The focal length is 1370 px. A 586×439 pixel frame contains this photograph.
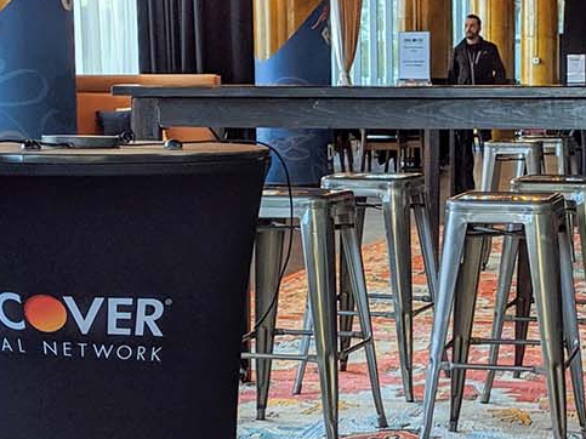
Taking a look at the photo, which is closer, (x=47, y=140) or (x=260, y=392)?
(x=47, y=140)

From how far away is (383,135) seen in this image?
1541 cm

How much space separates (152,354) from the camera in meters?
1.58

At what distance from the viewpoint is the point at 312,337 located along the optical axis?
12.4ft

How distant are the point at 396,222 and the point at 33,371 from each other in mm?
2454

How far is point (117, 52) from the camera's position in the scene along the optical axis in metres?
12.0

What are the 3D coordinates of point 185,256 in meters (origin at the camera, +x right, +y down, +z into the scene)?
(-0.12, 0.04, 1.58)

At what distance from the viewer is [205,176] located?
157 cm

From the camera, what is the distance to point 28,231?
1.57m

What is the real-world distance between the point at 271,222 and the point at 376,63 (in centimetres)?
1476

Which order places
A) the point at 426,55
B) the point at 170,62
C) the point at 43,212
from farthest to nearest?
the point at 170,62, the point at 426,55, the point at 43,212

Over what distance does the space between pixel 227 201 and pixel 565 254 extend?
2.01 meters

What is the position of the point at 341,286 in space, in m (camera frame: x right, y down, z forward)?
(0.15, 0.21, 4.20)

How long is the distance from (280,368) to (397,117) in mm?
1296

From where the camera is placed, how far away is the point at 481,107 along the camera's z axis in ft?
11.0

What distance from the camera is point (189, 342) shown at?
5.24 ft

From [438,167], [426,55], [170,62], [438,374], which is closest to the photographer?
[438,374]

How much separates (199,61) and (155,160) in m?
11.2

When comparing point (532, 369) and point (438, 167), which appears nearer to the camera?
point (532, 369)

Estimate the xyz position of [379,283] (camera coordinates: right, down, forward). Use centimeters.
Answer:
(39, 29, 620)

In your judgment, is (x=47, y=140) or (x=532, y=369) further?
(x=532, y=369)

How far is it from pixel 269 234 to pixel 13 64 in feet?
13.8

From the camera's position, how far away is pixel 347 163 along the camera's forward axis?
1370 cm
